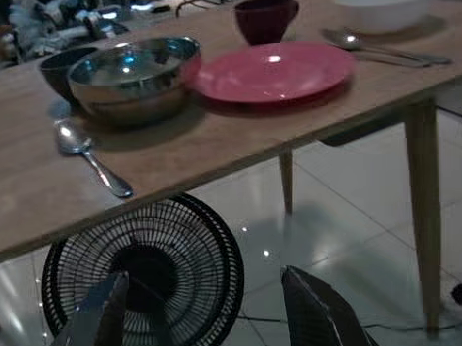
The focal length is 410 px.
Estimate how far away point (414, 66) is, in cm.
46.8
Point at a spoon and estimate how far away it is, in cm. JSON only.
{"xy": [73, 141], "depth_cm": 46.0}
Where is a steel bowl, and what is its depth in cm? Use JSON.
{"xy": [132, 85], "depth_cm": 44.3}
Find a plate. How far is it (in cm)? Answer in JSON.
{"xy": [271, 74], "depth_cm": 51.0}
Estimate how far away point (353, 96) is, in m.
0.438
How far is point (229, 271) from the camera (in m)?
0.661
